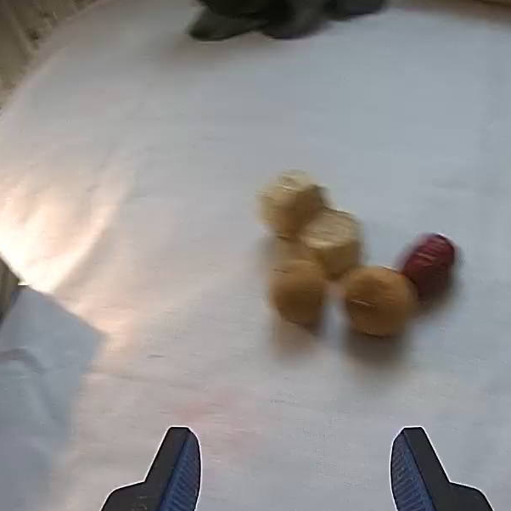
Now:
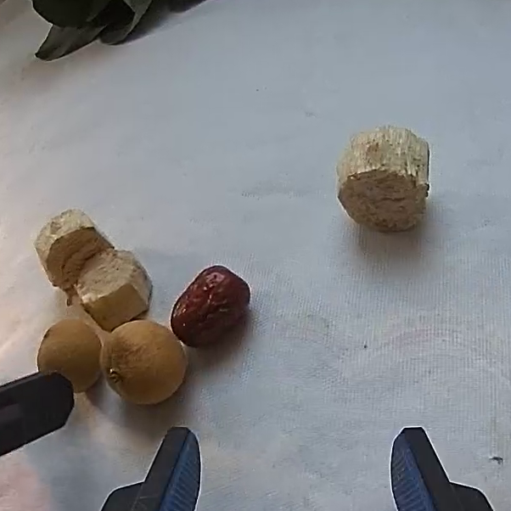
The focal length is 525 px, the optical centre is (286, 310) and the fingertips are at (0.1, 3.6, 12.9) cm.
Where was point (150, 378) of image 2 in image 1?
[397, 310]
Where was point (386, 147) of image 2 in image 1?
out of view
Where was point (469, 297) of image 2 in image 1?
out of view
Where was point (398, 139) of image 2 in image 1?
out of view
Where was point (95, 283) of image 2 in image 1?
[323, 233]
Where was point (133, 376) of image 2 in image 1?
[385, 307]
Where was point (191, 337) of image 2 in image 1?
[416, 286]
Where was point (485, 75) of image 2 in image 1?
out of view
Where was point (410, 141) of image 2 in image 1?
out of view
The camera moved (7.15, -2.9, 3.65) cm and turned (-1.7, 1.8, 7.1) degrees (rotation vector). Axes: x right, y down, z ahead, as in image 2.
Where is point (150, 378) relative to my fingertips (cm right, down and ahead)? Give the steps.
Match in image 1: (397, 310)
Lens distortion: small
Without the rotation = (397, 310) rotated by (1.7, -1.8, -7.1) degrees = (378, 282)
Shift in x = 378 - 150 = 228 px
Pixels from centre = 378 - 286 = 92 px
Depth = (focal length * move right - pixels from centre * move ahead) / shift = (525 * 7.15 - 92 * 3.65) / 228 = (3753.75 - 335.8) / 228 = 3417.95 / 228 = 15.0 cm
Right of the camera = (x - centre x) * depth / focal length = (150 - 286) * 15.0 / 525 = -3.9 cm
Down from the camera = (y - centre y) * depth / focal length = (378 - 310) * 15.0 / 525 = 1.9 cm
Offset = (right, down, depth) - fingertips = (-3.9, 1.9, 15.0) - (0.1, 3.6, 12.9) = (-4.0, -1.7, 2.1) cm
Is that point where the fingertips would close? no
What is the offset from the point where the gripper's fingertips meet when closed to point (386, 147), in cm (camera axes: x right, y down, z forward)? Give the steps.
Match in image 1: out of view, so can't triangulate
Depth by eye ~ 15.6 cm
Right of the camera ~ 3.1 cm
Down from the camera ~ -5.1 cm
Offset = (right, down, depth) - fingertips = (3.1, -5.1, 15.6) - (0.1, 3.6, 12.9) = (3.0, -8.7, 2.7) cm
Is that point where the fingertips would close? no
